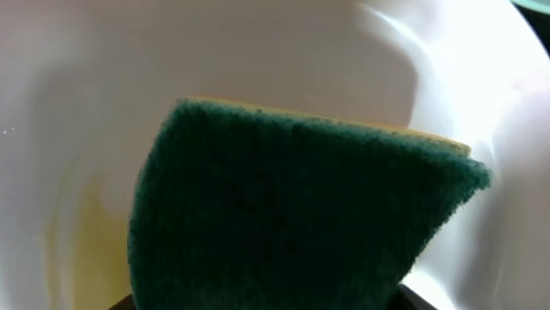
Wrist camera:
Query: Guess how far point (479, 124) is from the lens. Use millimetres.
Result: About 103mm.
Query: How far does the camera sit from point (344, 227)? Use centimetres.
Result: About 7.0cm.
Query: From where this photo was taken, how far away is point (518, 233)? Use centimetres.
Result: About 10.8cm.
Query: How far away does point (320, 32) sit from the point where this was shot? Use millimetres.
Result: About 96mm.
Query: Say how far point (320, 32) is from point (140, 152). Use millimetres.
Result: About 55mm.
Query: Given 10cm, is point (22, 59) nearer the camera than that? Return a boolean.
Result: True
